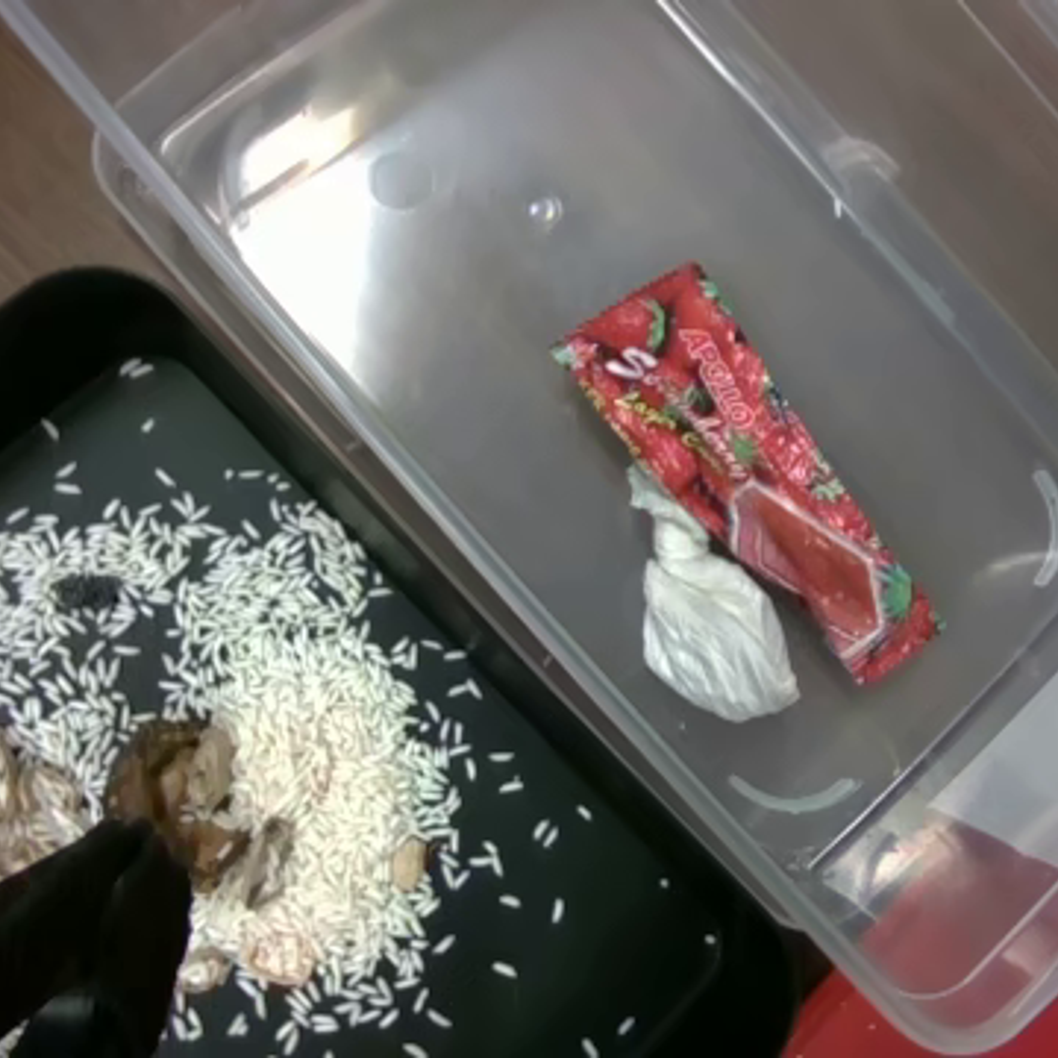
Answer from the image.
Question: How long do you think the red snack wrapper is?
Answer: 13.4 cm

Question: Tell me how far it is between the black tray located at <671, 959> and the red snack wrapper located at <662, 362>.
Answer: 17.4 cm

